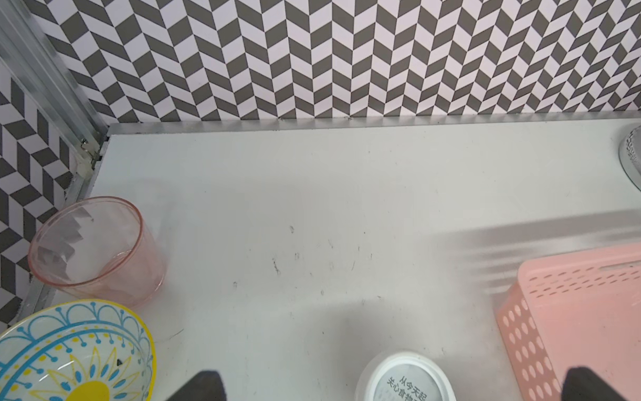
Q: What's the distance from my viewpoint to the spot at (x=245, y=63), in centimeters? No need to be exact. Tell me briefly.
A: The camera is 43 cm from the spot at (x=245, y=63).
Q: What's the distance to the spot at (x=144, y=103) from the camera position, in centimeters? No need to be exact. Tell me briefly.
A: Roughly 47 cm from the viewpoint.
Q: What distance separates the spot at (x=11, y=13) from the spot at (x=430, y=307), in centimeters? No need to be exact. Tell me briefly.
A: They're about 48 cm apart.
